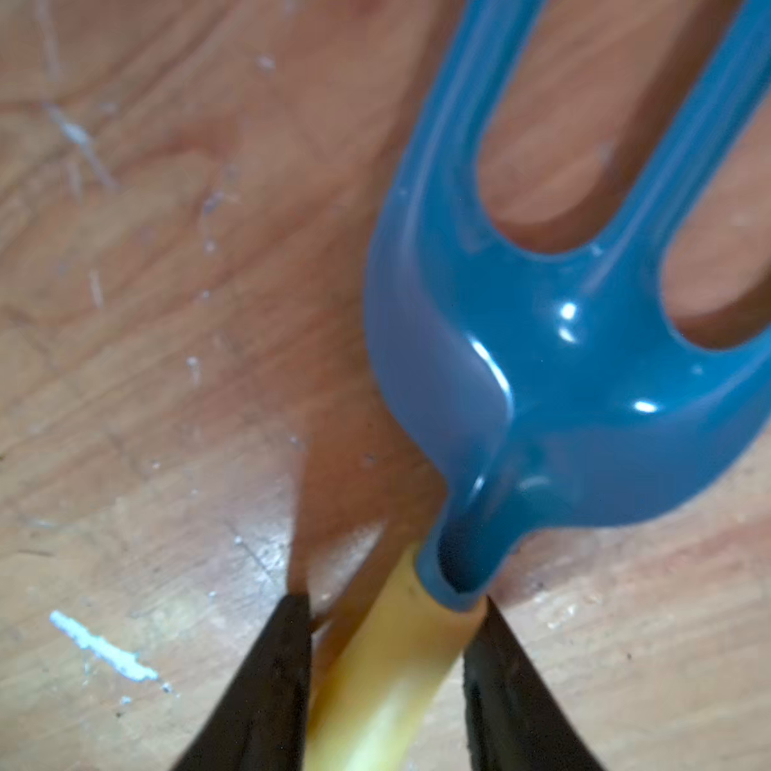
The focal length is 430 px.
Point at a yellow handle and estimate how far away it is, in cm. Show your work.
Pixel: (376, 692)
Opposite edges: (344, 649), (431, 699)
Span in the image = √((431 − 344)² + (699 − 649)²) = 100 px
Physical span ≈ 1.9 cm
Depth = focal length × physical span ÷ span in the image = 430 × 1.9 ÷ 100 = 8.2 cm
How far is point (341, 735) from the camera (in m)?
0.083
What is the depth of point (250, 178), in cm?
6.8
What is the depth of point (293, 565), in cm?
9.4
